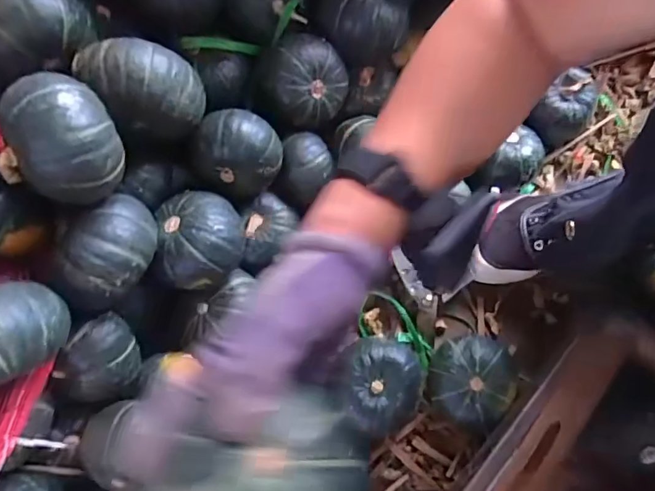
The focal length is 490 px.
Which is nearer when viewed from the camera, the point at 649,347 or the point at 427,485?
the point at 649,347

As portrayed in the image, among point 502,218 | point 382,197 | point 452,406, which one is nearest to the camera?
point 382,197

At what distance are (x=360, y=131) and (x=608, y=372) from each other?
0.323m

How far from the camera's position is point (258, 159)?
1.539ft

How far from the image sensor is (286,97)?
493 millimetres

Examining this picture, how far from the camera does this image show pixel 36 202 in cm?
40.1

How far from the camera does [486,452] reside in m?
0.455

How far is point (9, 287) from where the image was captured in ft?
1.201

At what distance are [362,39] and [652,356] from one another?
0.402 metres

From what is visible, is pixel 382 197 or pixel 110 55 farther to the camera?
pixel 110 55

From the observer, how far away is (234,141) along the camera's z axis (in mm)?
458

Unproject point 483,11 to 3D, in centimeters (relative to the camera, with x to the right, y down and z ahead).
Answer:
(10.0, -14.9, 30.5)

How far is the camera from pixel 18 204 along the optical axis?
0.389 metres

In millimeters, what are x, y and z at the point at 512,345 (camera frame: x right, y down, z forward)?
(210, 113, 543)

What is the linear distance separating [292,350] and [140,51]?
0.303 meters

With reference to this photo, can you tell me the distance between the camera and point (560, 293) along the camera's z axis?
0.550 meters

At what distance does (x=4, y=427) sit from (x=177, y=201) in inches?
9.05

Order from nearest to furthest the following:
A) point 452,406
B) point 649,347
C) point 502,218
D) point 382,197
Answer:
point 382,197 → point 649,347 → point 452,406 → point 502,218

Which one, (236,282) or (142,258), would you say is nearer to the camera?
(142,258)

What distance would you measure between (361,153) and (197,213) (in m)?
0.183

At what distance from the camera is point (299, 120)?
0.518m

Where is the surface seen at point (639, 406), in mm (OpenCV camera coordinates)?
(254, 131, 382)

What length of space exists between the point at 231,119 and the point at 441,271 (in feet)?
0.888
